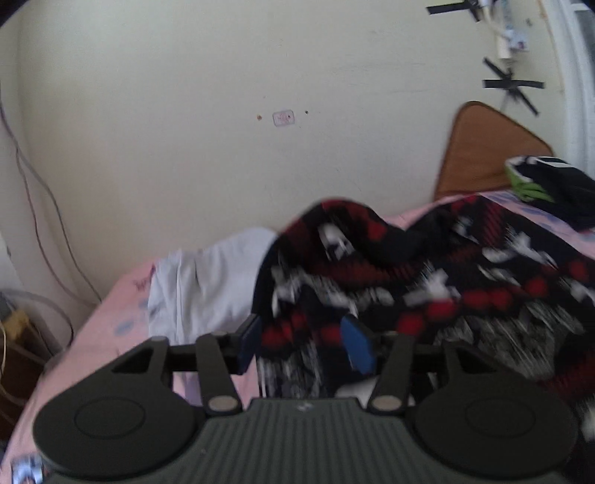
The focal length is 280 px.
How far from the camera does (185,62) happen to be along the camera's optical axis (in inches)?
14.15

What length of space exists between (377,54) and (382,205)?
284mm

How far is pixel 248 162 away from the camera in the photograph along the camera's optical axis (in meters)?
0.453

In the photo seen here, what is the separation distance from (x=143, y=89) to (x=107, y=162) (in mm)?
159

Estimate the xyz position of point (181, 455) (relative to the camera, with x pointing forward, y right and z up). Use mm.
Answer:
(39, -24, -39)

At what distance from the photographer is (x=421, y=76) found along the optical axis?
15.58 inches

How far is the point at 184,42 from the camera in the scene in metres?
0.341

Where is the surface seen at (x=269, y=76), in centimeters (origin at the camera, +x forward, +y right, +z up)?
(38.9, -5.8, 29.3)

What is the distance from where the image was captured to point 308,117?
0.426 m

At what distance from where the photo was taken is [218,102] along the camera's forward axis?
401mm

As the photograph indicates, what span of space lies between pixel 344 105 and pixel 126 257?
52.9 cm

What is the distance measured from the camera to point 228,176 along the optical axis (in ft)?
1.512

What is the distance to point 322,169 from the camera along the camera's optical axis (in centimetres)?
46.9

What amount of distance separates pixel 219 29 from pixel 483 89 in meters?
0.514

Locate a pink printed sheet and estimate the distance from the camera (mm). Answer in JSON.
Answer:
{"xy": [108, 327], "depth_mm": 272}

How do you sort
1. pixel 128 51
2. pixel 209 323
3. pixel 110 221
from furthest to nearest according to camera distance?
pixel 110 221
pixel 128 51
pixel 209 323

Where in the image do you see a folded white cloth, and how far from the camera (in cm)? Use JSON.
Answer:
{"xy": [208, 286], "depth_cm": 28.1}

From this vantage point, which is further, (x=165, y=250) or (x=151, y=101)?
(x=165, y=250)
